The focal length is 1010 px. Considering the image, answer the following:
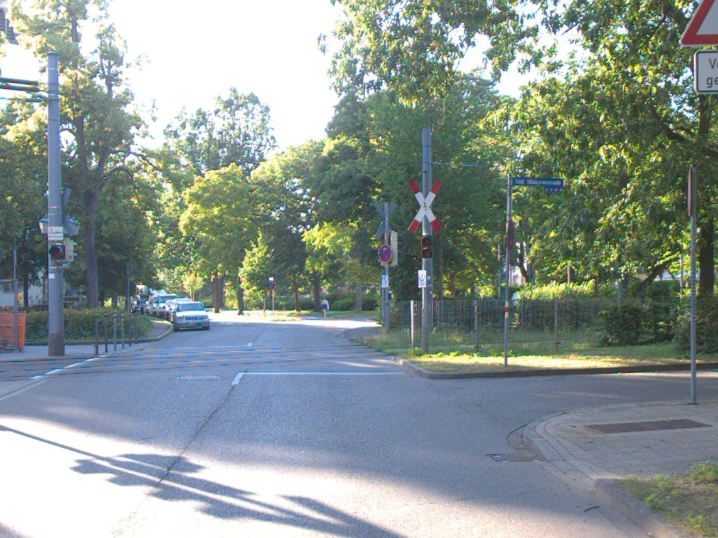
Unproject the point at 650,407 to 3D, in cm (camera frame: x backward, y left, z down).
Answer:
(-1297, -373, 169)

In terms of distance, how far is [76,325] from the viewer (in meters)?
35.6

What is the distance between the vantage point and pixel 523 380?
18.1 m

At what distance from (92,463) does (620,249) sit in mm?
16877

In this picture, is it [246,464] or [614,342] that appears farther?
[614,342]

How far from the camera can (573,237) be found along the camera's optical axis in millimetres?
21123

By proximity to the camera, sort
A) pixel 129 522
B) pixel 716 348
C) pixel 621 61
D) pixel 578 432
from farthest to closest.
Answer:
pixel 716 348 → pixel 621 61 → pixel 578 432 → pixel 129 522

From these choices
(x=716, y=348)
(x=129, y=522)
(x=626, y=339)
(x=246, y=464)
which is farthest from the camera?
(x=626, y=339)

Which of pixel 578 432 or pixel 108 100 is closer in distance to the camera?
pixel 578 432

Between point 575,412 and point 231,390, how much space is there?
6.36 meters

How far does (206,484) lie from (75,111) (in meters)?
39.9

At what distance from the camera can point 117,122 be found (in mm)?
43522

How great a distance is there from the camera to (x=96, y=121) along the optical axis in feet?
144

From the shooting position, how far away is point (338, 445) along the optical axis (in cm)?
1097

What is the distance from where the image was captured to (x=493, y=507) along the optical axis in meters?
7.57

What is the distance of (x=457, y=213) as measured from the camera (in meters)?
39.6

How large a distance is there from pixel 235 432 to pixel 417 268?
2935 cm

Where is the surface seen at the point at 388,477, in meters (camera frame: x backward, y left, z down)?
(-8.81, -0.26, 1.74)

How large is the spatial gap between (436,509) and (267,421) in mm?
5754

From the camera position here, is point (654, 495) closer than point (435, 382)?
Yes

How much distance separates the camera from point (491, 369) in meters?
19.1

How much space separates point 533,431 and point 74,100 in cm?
3869

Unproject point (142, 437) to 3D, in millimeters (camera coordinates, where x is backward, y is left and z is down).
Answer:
(-11545, 2486, 1844)
